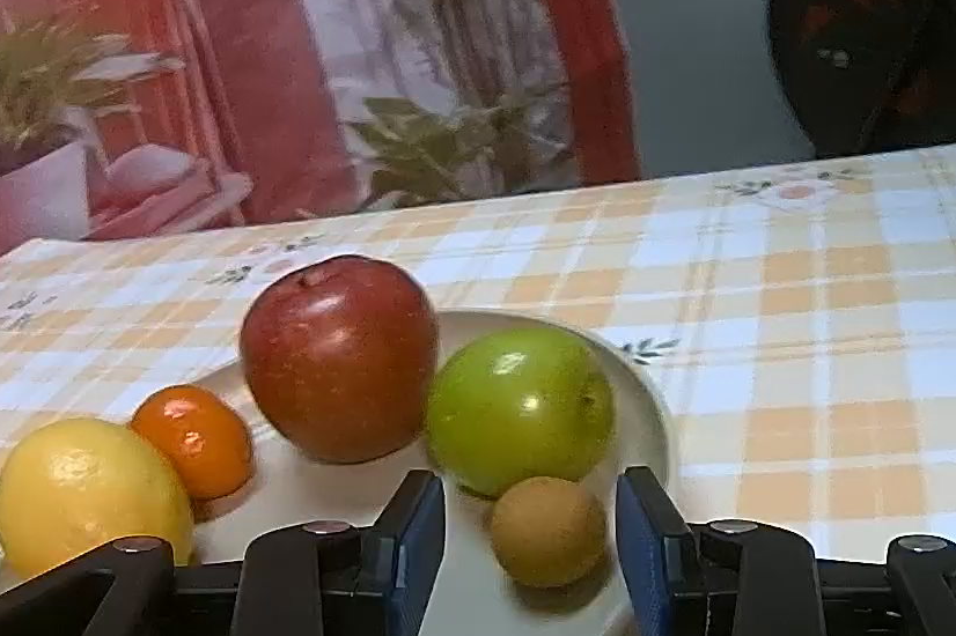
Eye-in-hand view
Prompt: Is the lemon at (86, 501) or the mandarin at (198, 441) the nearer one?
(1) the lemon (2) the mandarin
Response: (1) the lemon

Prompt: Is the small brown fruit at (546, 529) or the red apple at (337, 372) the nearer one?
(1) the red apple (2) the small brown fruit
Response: (2) the small brown fruit

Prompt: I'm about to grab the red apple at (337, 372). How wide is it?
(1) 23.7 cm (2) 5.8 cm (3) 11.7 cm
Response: (2) 5.8 cm

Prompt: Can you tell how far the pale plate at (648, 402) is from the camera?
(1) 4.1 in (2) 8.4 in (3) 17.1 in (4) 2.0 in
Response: (2) 8.4 in

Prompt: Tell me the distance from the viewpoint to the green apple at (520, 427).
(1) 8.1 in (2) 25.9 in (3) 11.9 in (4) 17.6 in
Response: (1) 8.1 in

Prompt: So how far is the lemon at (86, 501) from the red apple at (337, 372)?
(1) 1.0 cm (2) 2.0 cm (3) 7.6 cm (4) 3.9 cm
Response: (3) 7.6 cm

